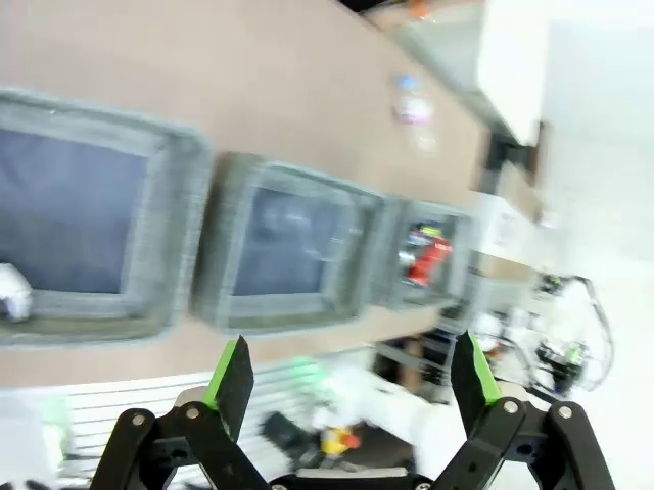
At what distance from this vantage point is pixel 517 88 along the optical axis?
1146 millimetres

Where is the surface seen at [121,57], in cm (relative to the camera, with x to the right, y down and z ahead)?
(-22.9, -21.0, 32.1)

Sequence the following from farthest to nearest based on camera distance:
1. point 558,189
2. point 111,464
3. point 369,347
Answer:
1. point 558,189
2. point 369,347
3. point 111,464

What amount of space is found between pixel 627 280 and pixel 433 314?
259.9cm

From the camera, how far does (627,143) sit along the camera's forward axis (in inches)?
94.57

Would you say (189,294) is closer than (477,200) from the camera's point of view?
Yes

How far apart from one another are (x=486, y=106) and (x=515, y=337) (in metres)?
1.222

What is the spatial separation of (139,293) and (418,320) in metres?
0.733

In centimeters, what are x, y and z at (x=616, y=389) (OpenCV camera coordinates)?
(245.3, 120.1, 234.3)

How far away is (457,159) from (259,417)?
79.9 centimetres

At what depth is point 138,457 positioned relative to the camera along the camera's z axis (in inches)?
3.07

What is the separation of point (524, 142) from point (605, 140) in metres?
2.152

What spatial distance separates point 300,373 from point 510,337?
52.24 inches

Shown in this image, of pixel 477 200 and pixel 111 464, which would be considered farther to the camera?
pixel 477 200

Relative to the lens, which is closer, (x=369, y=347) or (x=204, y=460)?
(x=204, y=460)

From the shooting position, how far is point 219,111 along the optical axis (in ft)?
1.402

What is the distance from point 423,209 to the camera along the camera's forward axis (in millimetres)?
725

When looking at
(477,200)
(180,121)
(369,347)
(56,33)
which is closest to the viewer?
(56,33)

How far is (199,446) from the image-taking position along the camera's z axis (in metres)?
0.084

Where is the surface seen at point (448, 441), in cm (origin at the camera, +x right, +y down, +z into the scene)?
(25.0, 41.1, 69.5)

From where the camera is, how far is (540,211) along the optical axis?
2.378 meters

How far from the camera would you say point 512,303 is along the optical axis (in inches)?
89.88

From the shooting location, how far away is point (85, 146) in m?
0.318
